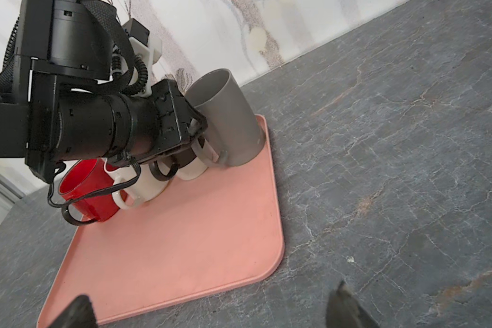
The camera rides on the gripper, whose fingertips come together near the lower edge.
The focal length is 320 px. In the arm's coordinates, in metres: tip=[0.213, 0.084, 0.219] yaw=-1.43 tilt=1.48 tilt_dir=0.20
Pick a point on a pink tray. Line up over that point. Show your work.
Pink tray: pixel (174, 245)
Spot straight below the gripper: below the image
Gap right in the image ≈ -0.177 m
Gap up in the image ≈ 0.232 m
Image right, in the arm's axes = (cos(yaw), sin(yaw)) = (cos(-1.43), sin(-1.43)) = (0.140, -0.990)
Image up, in the arm's axes = (-sin(yaw), cos(yaw)) = (0.990, 0.140)
Move = gap right · image right + gap up · image up = -0.177 · (0.140, -0.990) + 0.232 · (0.990, 0.140) = (0.205, 0.208) m
New position = tip + move = (0.213, 0.084) + (0.205, 0.208) = (0.418, 0.292) m
Length of the move = √(0.205² + 0.208²) = 0.292 m
Lined up before moving (within 0.02 m)? 0.292 ≥ 0.02, so no
